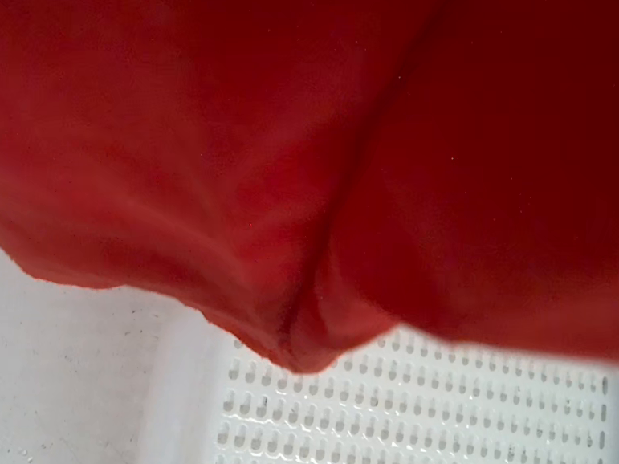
the surface at (67,344)–the surface at (53,443) distance (centimeters): 4.6
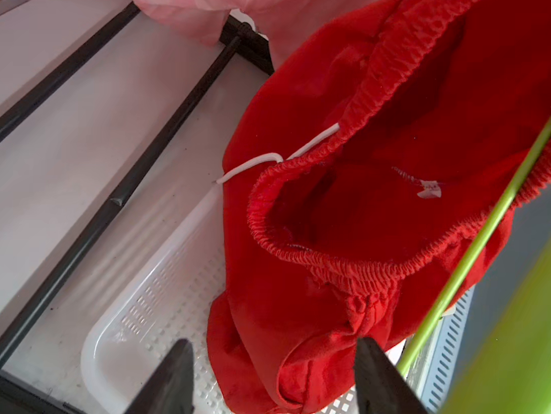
the surface at (19,153)–the surface at (206,278) distance (centimeters): 28.0
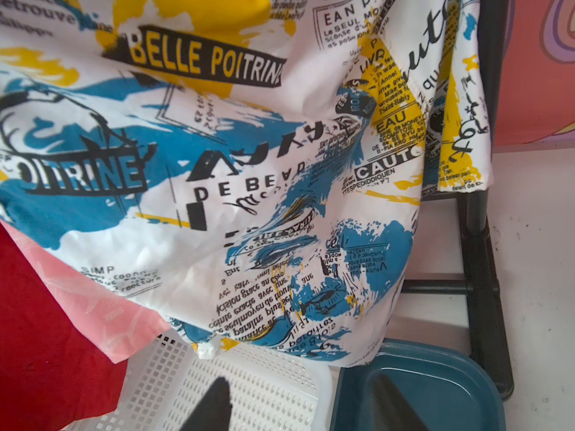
the surface at (288,296)–the surface at (574,322) distance (centimeters): 35.7
